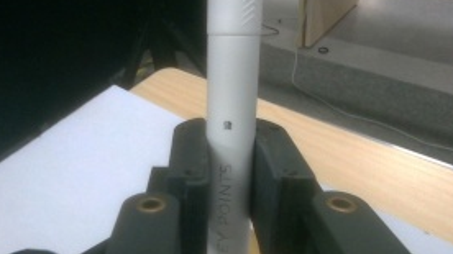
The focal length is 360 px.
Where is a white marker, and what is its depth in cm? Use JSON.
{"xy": [233, 89], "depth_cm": 8.5}
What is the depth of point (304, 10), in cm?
159.2
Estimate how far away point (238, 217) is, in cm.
9.3
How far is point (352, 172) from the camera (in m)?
0.36
